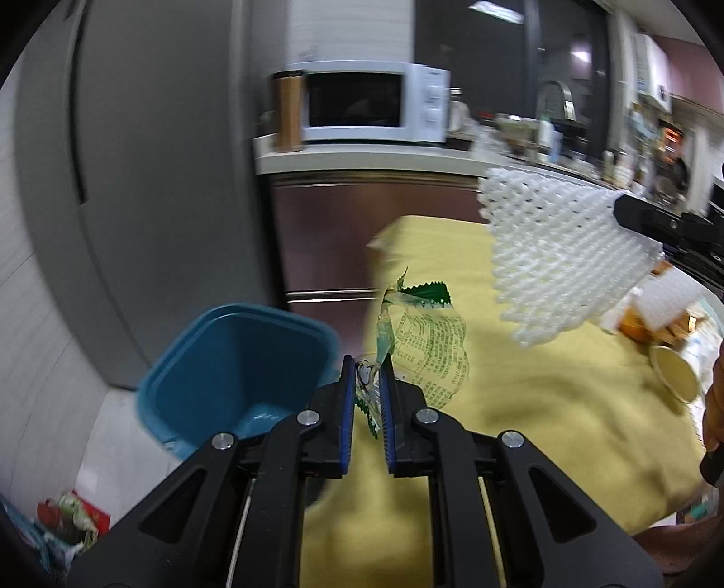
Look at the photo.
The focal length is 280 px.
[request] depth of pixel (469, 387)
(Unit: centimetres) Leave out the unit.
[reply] 17.5
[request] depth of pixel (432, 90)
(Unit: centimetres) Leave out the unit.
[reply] 63.2
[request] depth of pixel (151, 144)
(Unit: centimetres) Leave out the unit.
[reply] 37.3
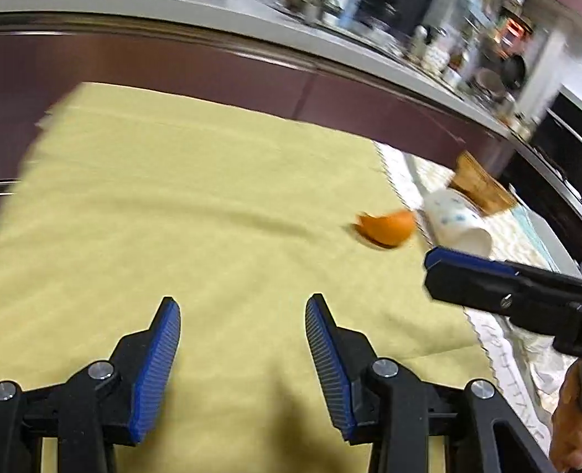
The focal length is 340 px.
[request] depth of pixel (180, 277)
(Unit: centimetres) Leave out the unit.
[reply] 18.4
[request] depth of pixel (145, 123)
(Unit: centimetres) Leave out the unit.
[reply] 27.5
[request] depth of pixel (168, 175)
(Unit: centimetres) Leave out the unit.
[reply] 23.8
